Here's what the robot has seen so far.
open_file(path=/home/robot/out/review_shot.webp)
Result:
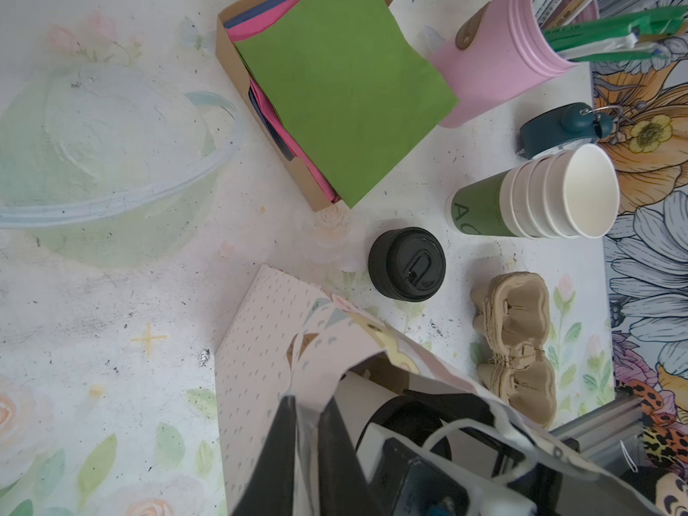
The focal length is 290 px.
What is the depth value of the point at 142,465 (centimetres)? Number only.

28.2

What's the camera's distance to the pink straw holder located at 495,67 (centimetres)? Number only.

34.0

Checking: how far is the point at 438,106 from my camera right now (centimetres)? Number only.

36.8

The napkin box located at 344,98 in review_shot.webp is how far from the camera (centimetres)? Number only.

32.8

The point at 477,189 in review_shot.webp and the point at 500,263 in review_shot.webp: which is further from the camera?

point at 500,263 in review_shot.webp

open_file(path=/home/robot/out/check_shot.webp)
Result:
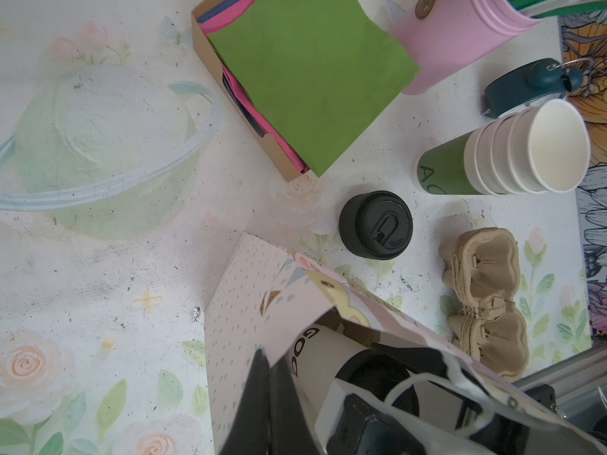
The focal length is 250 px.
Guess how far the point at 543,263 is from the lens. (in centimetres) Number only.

54.6

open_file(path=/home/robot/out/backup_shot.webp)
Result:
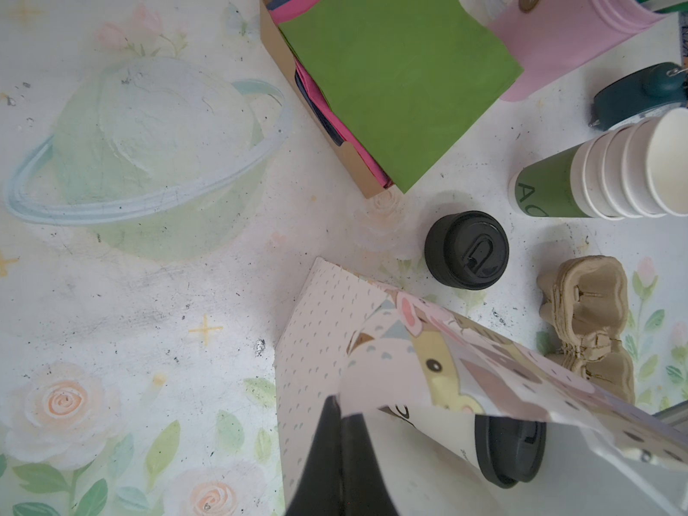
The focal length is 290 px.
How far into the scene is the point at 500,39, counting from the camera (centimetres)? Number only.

34.1

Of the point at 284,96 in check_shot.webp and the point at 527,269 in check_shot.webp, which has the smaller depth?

point at 284,96 in check_shot.webp

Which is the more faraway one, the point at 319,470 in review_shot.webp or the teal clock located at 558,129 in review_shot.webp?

teal clock located at 558,129 in review_shot.webp

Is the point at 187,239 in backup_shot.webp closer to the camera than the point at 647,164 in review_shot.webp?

yes

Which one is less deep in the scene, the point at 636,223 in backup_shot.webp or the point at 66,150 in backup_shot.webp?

point at 66,150 in backup_shot.webp

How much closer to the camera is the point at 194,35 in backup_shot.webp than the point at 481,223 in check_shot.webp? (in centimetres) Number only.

19.2

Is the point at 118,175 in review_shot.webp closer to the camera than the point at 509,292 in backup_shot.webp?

yes

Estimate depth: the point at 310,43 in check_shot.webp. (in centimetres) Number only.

31.7

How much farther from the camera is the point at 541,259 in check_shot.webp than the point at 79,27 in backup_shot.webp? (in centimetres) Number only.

27.3

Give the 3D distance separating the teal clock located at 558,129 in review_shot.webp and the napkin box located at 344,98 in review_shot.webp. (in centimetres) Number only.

33.4

